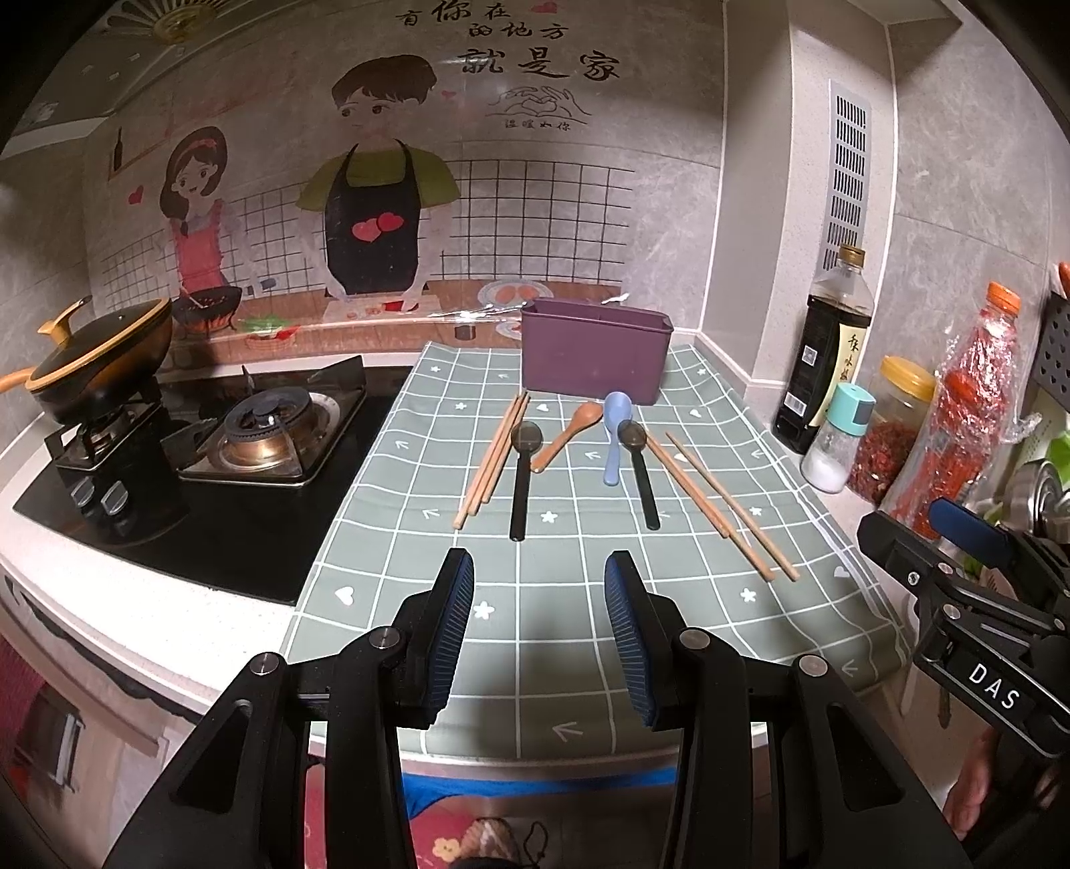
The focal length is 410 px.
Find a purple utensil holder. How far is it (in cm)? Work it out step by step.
Pixel: (581, 348)
Edge pixels: (522, 341), (664, 359)
Span in the image = sqrt((664 - 522)^2 + (359 - 341)^2) = 143 px
True span: about 18.0 cm
Depth = focal length * true span / span in the image = 410 * 18.0 / 143 = 51.6 cm
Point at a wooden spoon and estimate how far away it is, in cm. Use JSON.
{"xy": [588, 412], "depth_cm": 48.0}
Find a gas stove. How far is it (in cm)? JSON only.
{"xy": [221, 480], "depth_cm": 34.5}
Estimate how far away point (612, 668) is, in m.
0.226
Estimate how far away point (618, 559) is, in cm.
11.0
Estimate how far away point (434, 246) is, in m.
0.566
